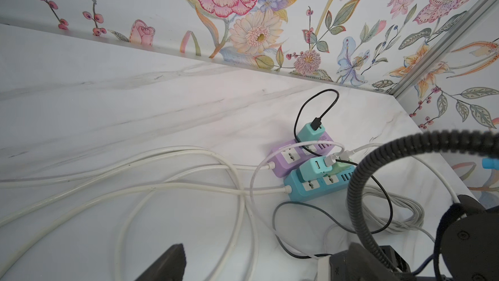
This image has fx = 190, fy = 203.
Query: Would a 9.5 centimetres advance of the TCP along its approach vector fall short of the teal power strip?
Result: Yep.
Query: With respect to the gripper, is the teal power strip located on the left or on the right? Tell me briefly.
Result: Going by the photo, right.
